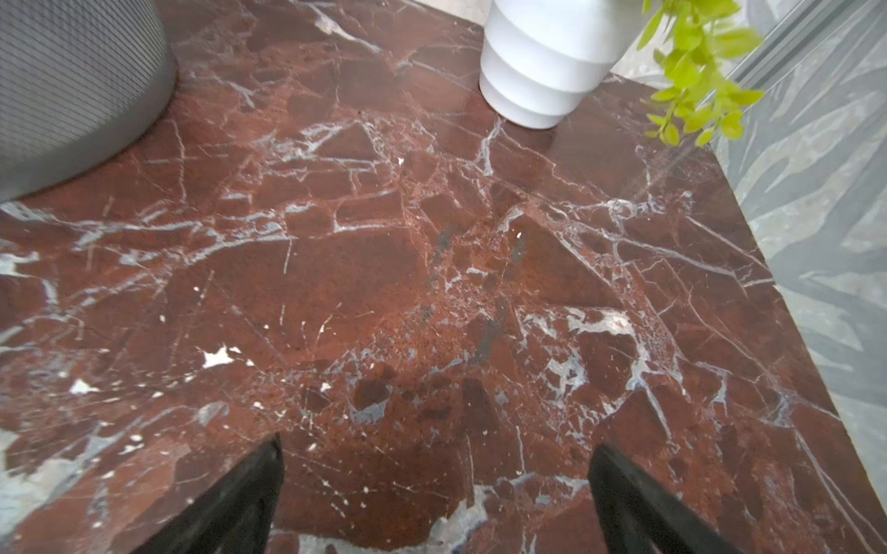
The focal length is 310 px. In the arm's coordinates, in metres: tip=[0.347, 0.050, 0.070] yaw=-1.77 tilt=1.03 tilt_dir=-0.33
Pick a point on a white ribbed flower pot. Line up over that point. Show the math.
White ribbed flower pot: pixel (555, 45)
Spot straight below the gripper: (401, 466)
Gap right in the image ~ 0.088 m
Gap up in the image ~ 0.241 m
Image right, in the arm's axes = (cos(yaw), sin(yaw)) = (cos(-1.77), sin(-1.77)) = (-0.198, -0.980)
Image up, in the arm's axes = (-sin(yaw), cos(yaw)) = (0.980, -0.198)
Move = gap right * image right + gap up * image up = 0.088 * (-0.198, -0.980) + 0.241 * (0.980, -0.198) = (0.219, -0.134) m
Target = tip + move = (0.347, 0.050) + (0.219, -0.134) = (0.566, -0.084) m
Length of the move = sqrt(0.219**2 + (-0.134)**2) = 0.257 m
Lined up already (within 0.02 m)? 0.257 >= 0.02, so no
